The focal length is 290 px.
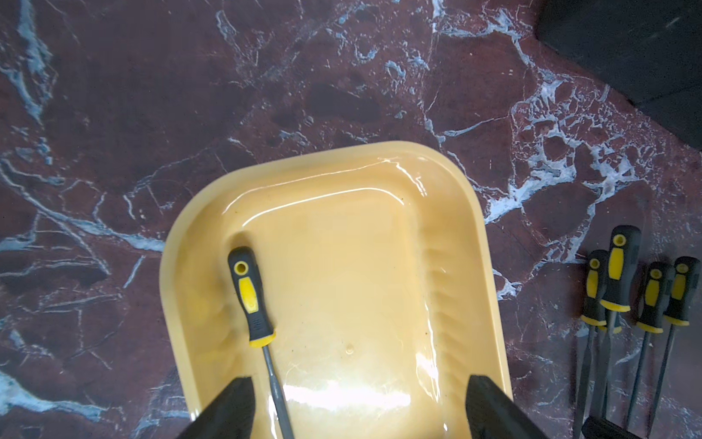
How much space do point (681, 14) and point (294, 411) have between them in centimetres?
34.8

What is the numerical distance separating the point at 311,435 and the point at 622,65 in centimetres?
35.9

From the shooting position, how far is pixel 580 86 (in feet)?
0.821

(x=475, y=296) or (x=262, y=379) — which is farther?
(x=262, y=379)

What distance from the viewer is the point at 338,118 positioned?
0.684 ft

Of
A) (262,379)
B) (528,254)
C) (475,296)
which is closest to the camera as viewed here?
(475,296)

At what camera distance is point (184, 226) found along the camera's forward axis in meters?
0.131

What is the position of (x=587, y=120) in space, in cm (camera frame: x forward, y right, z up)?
(25.2, 21.1, 8.2)

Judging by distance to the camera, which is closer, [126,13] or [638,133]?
[126,13]

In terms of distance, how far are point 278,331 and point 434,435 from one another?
0.147m

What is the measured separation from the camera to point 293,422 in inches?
7.99

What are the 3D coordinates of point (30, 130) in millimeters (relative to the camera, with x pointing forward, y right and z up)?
(174, -186, 48)

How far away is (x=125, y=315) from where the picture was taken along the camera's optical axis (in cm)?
18.5

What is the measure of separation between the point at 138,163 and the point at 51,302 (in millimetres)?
92

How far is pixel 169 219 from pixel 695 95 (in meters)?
0.400

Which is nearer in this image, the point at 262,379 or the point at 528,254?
the point at 262,379

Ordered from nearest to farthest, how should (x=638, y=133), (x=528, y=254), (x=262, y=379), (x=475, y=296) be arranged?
(x=475, y=296), (x=262, y=379), (x=528, y=254), (x=638, y=133)

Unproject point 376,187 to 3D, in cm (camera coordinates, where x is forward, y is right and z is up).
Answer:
(20.8, 1.9, 2.1)

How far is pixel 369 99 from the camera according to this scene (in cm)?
21.3

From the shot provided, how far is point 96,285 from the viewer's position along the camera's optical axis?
18.2cm

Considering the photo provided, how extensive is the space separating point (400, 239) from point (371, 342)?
0.075m

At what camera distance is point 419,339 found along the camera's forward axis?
220 millimetres

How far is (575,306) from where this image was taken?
0.834 feet
